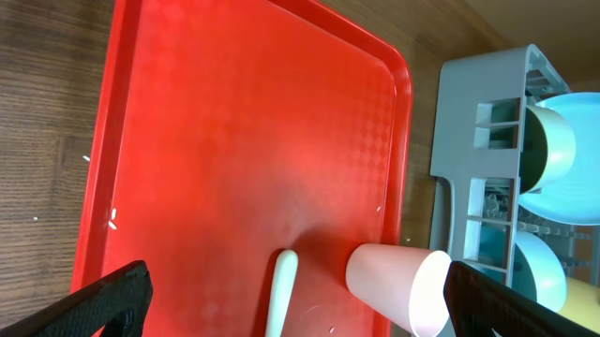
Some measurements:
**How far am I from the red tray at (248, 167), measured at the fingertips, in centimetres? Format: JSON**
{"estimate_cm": 16.2}

